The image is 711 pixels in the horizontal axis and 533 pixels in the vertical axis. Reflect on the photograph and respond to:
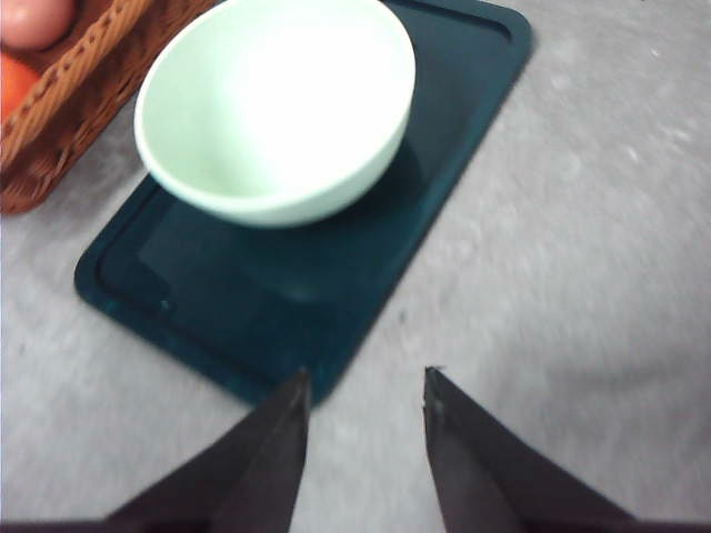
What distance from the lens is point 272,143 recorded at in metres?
0.284

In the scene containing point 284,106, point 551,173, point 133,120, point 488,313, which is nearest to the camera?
point 488,313

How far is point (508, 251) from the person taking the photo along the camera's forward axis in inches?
9.70

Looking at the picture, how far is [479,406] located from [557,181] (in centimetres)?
18.6

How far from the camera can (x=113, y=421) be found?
245 mm

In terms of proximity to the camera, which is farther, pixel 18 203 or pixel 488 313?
pixel 18 203

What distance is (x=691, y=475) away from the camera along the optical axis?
0.197m

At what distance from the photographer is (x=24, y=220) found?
1.000ft

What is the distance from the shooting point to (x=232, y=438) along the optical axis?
90mm

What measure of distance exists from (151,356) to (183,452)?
5.2 centimetres

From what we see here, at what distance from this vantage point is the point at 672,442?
0.203m

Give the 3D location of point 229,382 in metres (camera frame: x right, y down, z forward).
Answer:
(-0.064, 0.055, 0.236)

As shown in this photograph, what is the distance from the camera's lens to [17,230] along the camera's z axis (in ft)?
0.993

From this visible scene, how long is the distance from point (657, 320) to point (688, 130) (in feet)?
0.344

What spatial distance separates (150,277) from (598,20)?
292 millimetres

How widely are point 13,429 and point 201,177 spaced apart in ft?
0.517

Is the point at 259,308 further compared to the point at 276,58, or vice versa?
the point at 276,58

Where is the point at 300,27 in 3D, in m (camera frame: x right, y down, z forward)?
(-0.034, -0.126, 0.268)

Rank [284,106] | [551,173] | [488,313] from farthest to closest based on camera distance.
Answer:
1. [284,106]
2. [551,173]
3. [488,313]

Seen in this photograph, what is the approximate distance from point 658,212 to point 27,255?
341mm

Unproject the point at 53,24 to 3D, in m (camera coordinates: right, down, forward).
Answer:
(-0.214, -0.165, 0.345)

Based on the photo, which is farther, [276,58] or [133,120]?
[133,120]

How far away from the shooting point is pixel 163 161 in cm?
23.5
